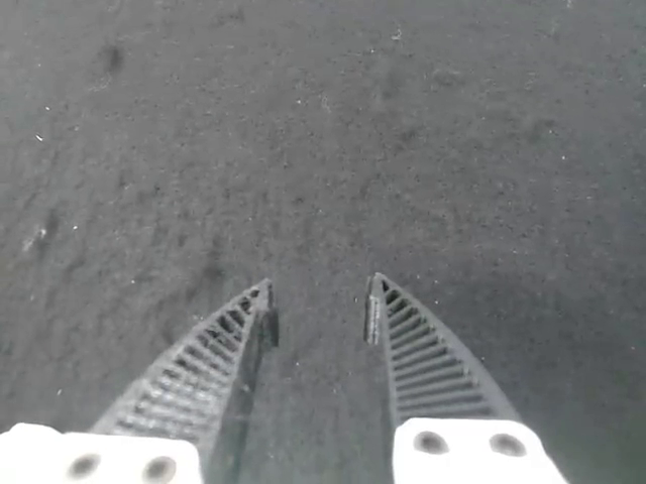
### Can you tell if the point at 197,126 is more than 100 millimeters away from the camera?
Yes.

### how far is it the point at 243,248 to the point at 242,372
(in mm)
105 millimeters.

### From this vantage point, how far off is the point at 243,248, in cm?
20.1 centimeters.

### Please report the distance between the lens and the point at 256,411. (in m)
0.171 meters.

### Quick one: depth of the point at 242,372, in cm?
10.1 centimeters.

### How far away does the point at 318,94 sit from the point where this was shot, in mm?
231 millimeters.

